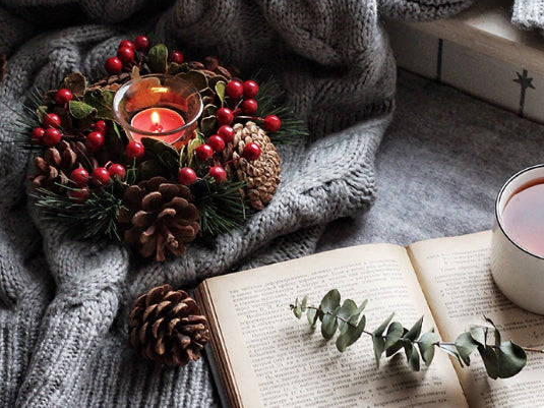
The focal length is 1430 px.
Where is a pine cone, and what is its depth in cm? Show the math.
Location: (255, 169)
Opposite edges: (240, 123), (265, 205)
Span in pixels = sqrt((265 - 240)**2 + (205 - 123)**2) = 86 px
Actual span ~ 6.3 cm
Depth = focal length * actual span / span in pixels = 1430 * 6.3 / 86 = 104.8 cm
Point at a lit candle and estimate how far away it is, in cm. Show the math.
Location: (158, 124)
Opposite edges: (131, 123), (183, 125)
Span in pixels = sqrt((183 - 131)**2 + (125 - 123)**2) = 52 px
Actual span ~ 3.9 cm
Depth = focal length * actual span / span in pixels = 1430 * 3.9 / 52 = 107.2 cm
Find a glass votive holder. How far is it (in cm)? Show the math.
Location: (158, 108)
Opposite edges: (113, 103), (200, 113)
Span in pixels = sqrt((200 - 113)**2 + (113 - 103)**2) = 88 px
Actual span ~ 6.6 cm
Depth = focal length * actual span / span in pixels = 1430 * 6.6 / 88 = 107.2 cm
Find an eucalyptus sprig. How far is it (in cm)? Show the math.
Location: (412, 338)
Opposite edges: (290, 307), (542, 352)
Span in pixels = sqrt((542 - 290)**2 + (352 - 307)**2) = 256 px
Actual span ~ 17.6 cm
Depth = focal length * actual span / span in pixels = 1430 * 17.6 / 256 = 98.3 cm
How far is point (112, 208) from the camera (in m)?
1.039
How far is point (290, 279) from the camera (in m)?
1.036
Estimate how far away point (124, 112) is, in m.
1.075
